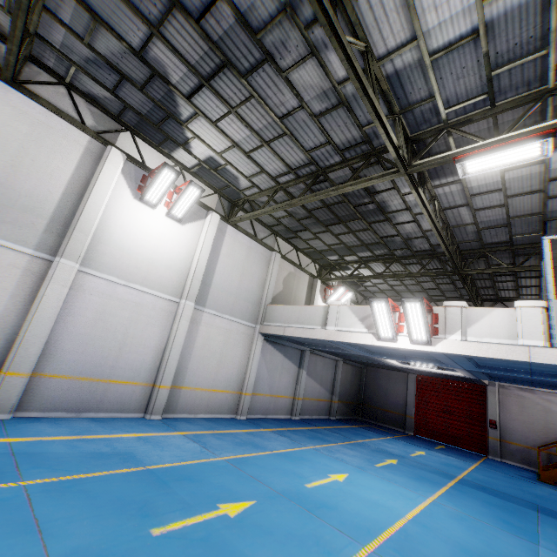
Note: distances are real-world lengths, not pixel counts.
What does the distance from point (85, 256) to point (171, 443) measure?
5.93m

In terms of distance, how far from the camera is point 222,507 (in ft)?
15.9

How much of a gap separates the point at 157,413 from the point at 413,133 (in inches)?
462

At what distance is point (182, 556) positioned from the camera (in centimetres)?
354

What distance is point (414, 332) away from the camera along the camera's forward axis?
8.48 m

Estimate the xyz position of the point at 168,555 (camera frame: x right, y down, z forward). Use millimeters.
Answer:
(-1384, 3486, 3502)

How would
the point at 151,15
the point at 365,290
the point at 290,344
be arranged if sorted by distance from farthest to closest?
1. the point at 365,290
2. the point at 290,344
3. the point at 151,15

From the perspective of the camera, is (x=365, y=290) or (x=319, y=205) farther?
(x=365, y=290)

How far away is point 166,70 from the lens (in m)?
7.32

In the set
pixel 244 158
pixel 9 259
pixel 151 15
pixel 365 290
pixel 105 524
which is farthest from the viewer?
pixel 365 290

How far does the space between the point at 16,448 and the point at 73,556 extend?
356 centimetres

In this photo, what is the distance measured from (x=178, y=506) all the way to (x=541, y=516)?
993cm

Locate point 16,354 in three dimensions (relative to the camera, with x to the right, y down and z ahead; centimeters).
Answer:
(-653, 190, 695)

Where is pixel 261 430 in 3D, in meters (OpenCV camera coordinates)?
(-0.67, 5.97, 10.95)

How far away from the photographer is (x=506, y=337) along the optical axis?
7.43 meters

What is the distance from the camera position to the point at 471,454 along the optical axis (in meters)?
15.2

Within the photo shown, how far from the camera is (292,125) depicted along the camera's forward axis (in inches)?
322

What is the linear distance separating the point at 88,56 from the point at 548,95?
11.0 metres

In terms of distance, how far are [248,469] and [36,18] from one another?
11.8 meters

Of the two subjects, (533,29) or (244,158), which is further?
(244,158)

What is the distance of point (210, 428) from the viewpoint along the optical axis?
31.8ft

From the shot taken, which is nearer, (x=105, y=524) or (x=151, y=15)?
(x=105, y=524)

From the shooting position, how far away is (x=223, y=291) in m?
12.1
